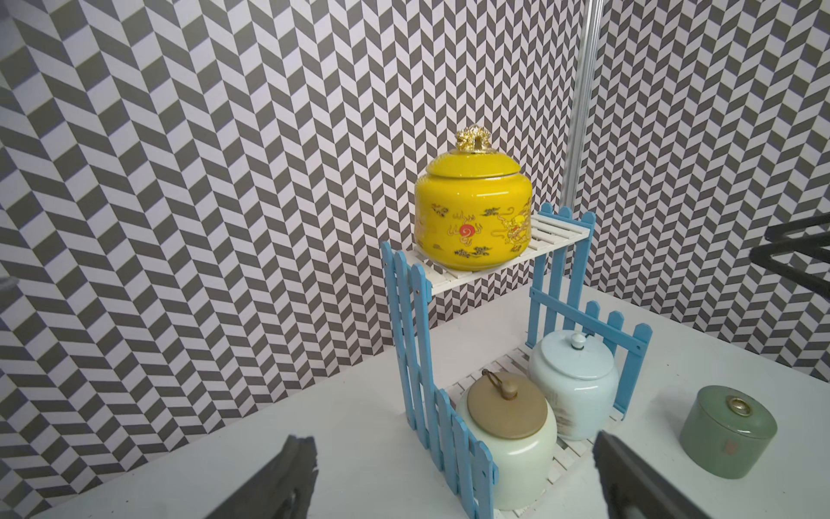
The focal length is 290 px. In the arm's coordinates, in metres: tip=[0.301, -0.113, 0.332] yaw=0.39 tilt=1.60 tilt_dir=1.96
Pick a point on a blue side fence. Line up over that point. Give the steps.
Blue side fence: pixel (462, 458)
Where the gripper would land: below the picture
Offset right in the picture ~ 0.013 m
Offset up in the picture ~ 0.140 m
Picture right, in the arm's axes = (cos(yaw), sin(yaw)) = (cos(0.39), sin(0.39)) = (0.925, 0.380)
Picture up, in the arm's axes = (-sin(yaw), cos(yaw)) = (-0.380, 0.925)
Move = offset right * picture right + offset up * picture up = 0.013 * (0.925, 0.380) + 0.140 * (-0.380, 0.925) = (-0.041, 0.134) m
New position = tip + move = (0.301, -0.113) + (-0.041, 0.134) = (0.260, 0.021) m
Distance to move = sqrt((-0.041)**2 + 0.134**2) = 0.140 m
Lined up before moving (within 0.02 m)? 0.140 >= 0.02, so no
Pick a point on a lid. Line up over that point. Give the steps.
Lid: pixel (505, 401)
Where the gripper would land: below the picture
Offset right in the picture ~ 0.071 m
Offset up in the picture ~ 0.200 m
Picture right, in the arm's axes = (cos(yaw), sin(yaw)) = (cos(0.39), sin(0.39)) = (0.925, 0.380)
Picture up, in the arm's axes = (-sin(yaw), cos(yaw)) = (-0.380, 0.925)
Move = offset right * picture right + offset up * picture up = 0.071 * (0.925, 0.380) + 0.200 * (-0.380, 0.925) = (-0.010, 0.212) m
New position = tip + move = (0.301, -0.113) + (-0.010, 0.212) = (0.291, 0.099) m
Distance to move = sqrt((-0.010)**2 + 0.212**2) = 0.212 m
Lined up before moving (within 0.02 m)? 0.212 >= 0.02, so no
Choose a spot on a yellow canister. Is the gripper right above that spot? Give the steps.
Yellow canister: pixel (474, 193)
Where the gripper would land: below the picture
Offset right in the picture ~ 0.034 m
Offset up in the picture ~ 0.207 m
Picture right, in the arm's axes = (cos(yaw), sin(yaw)) = (cos(0.39), sin(0.39)) = (0.925, 0.380)
Picture up, in the arm's axes = (-sin(yaw), cos(yaw)) = (-0.380, 0.925)
Move = offset right * picture right + offset up * picture up = 0.034 * (0.925, 0.380) + 0.207 * (-0.380, 0.925) = (-0.047, 0.204) m
New position = tip + move = (0.301, -0.113) + (-0.047, 0.204) = (0.254, 0.091) m
Distance to move = sqrt((-0.047)**2 + 0.204**2) = 0.209 m
Lined up (within 0.02 m)? 0.209 >= 0.02, so no
